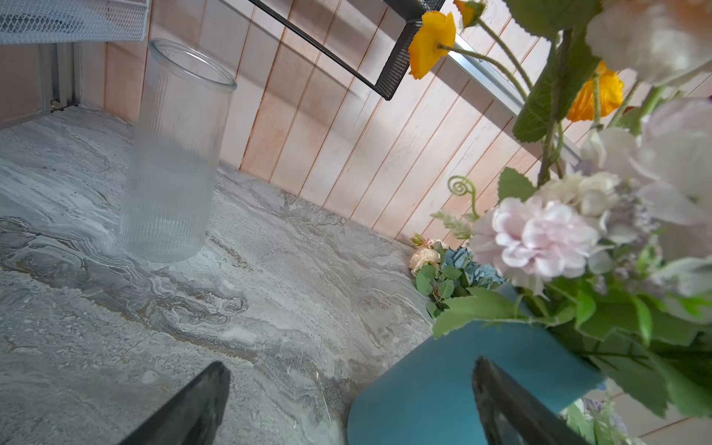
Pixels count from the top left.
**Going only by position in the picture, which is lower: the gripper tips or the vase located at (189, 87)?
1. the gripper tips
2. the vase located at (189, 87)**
1. the gripper tips

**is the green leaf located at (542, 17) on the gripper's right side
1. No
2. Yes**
2. Yes

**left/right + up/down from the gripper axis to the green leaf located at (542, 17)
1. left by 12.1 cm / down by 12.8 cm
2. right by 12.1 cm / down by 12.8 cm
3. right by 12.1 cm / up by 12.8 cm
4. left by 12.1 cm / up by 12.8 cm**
3. right by 12.1 cm / up by 12.8 cm

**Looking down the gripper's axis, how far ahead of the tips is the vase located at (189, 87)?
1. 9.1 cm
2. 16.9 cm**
2. 16.9 cm

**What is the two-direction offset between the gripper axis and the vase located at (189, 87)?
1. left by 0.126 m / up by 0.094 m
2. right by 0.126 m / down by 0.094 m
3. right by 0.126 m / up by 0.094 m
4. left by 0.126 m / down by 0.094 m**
1. left by 0.126 m / up by 0.094 m

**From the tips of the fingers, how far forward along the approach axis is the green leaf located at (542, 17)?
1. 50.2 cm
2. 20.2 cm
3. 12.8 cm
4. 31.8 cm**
3. 12.8 cm

